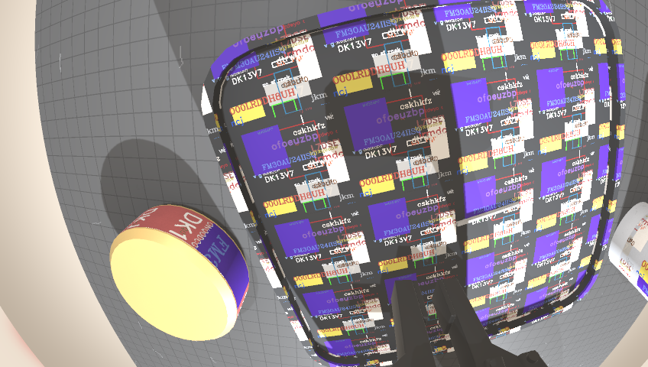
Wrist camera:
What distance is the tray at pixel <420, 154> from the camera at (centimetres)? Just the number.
13.4
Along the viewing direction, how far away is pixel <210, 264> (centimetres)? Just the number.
13.2
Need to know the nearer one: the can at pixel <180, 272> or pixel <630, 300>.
can at pixel <180, 272>
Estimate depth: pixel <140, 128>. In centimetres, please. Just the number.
14.1
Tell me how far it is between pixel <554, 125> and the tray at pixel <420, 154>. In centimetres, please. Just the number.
8.0
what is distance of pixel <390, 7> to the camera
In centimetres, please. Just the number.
10.2
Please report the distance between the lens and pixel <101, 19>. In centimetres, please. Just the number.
11.6
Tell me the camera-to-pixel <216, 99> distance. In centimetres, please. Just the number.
12.5
